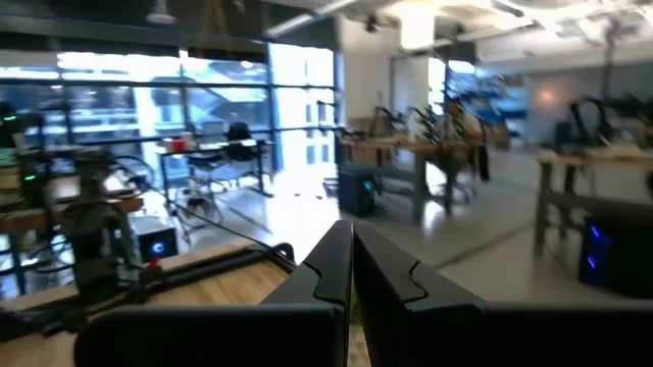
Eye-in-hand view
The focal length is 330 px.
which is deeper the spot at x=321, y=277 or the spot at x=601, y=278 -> The spot at x=601, y=278, I'd say.
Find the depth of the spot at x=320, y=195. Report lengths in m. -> Close to 4.52 meters.
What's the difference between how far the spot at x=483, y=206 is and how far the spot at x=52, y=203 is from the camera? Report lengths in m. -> My estimate is 2.60 meters.
